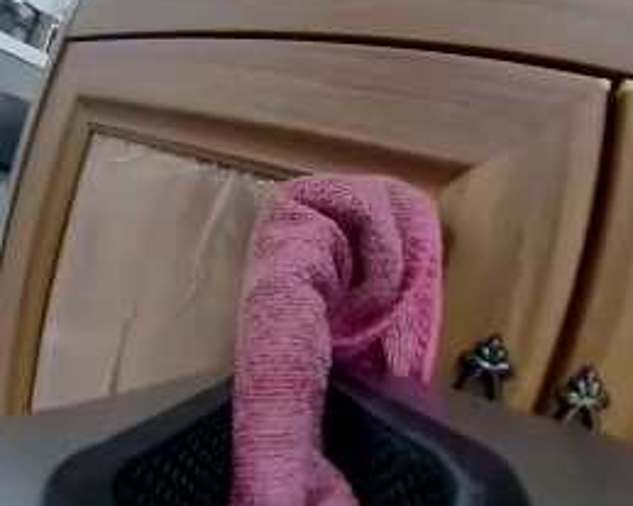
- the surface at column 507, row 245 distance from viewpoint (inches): 3.7
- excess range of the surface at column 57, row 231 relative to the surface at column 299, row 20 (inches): 2.4
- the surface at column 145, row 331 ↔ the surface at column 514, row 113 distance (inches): 6.3
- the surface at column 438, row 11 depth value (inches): 3.8
